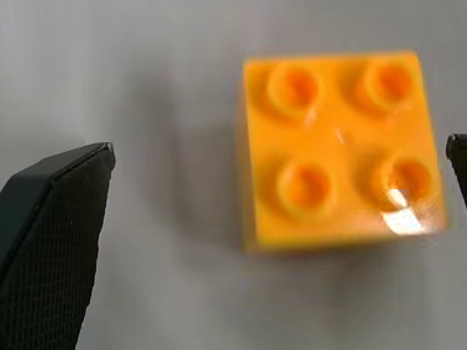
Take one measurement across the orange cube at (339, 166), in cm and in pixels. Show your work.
Real size ~ 3.6 cm
Endpoints: (332, 55), (345, 245)
Size in pixels = sqrt((345 - 332)**2 + (245 - 55)**2) = 190 px
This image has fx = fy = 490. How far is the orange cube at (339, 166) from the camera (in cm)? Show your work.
Distance = focal length * real size / size in pixels = 490 * 3.6 / 190 = 9.3 cm
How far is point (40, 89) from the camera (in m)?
0.114
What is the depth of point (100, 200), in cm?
9.0
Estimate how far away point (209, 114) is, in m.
0.117
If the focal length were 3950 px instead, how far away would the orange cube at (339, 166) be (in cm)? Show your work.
Distance = focal length * real size / size in pixels = 3950 * 3.6 / 190 = 74.8 cm
